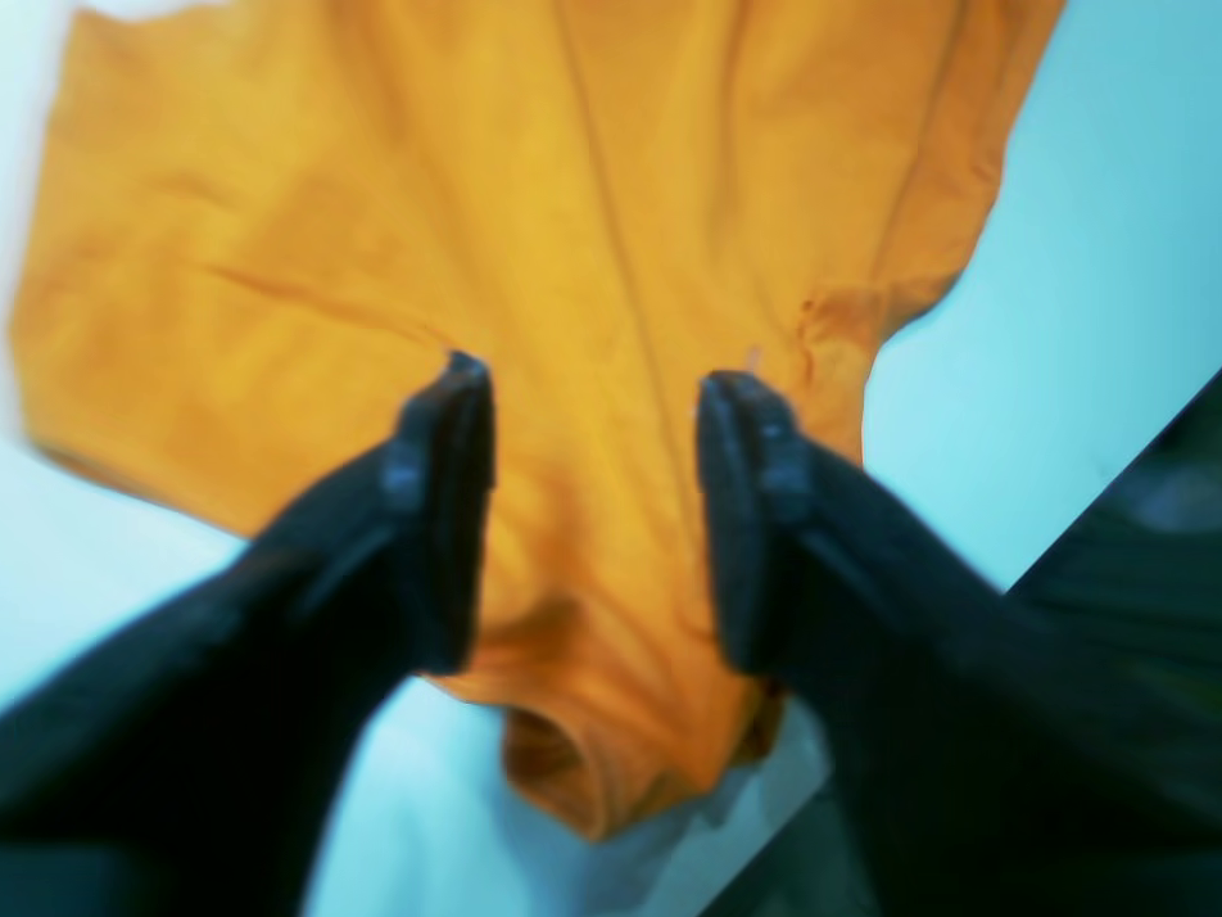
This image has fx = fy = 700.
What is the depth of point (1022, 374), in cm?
27.8
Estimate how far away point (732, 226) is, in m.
0.266
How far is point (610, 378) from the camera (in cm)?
25.3
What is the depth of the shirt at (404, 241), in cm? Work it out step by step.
True size ≈ 31.7 cm
Edges: (57, 96), (862, 434)
Apparent size = √((862 - 57)² + (434 - 96)²) = 873 px
Distance = focal length × true size / apparent size = 700 × 31.7 / 873 = 25.4 cm
